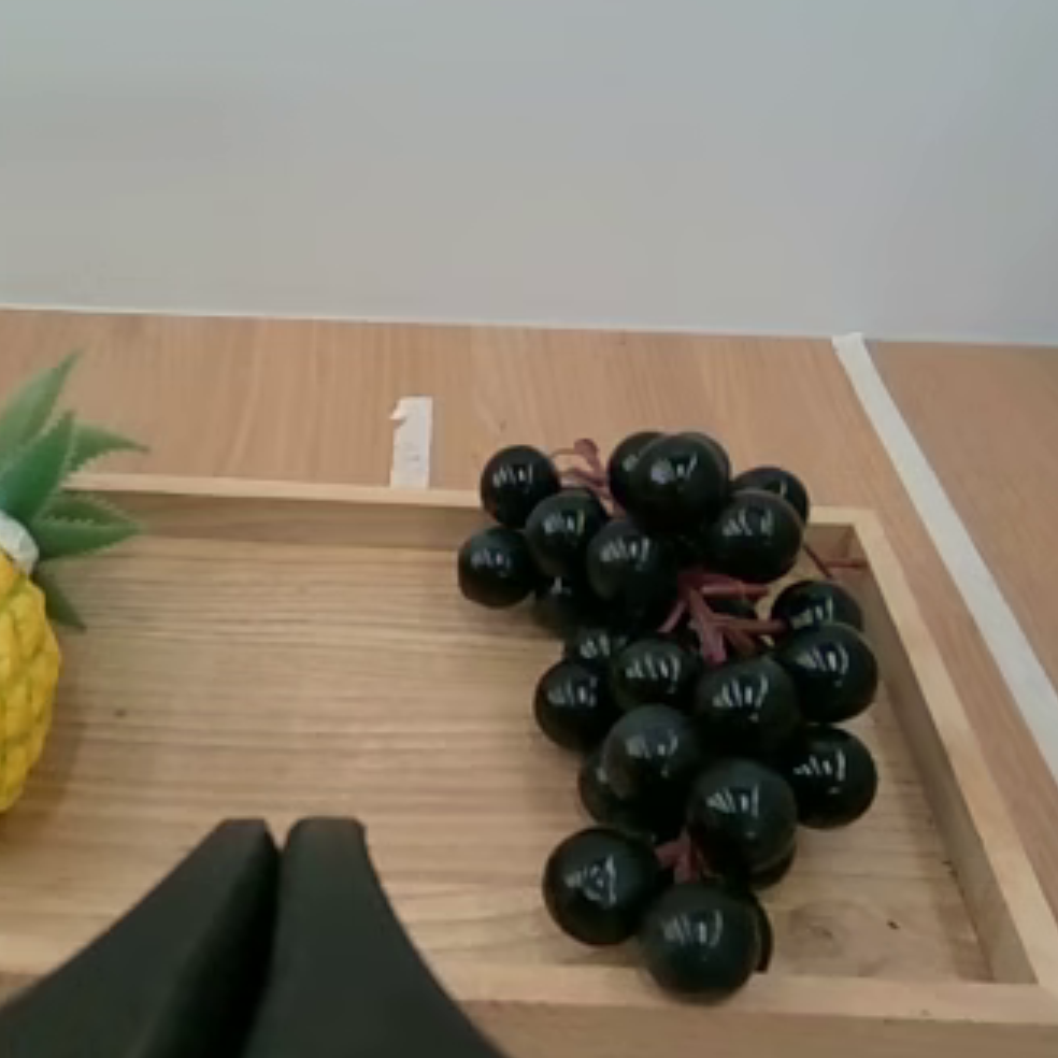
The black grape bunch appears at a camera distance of twenty-five centimetres.
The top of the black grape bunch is seven centimetres above the table.
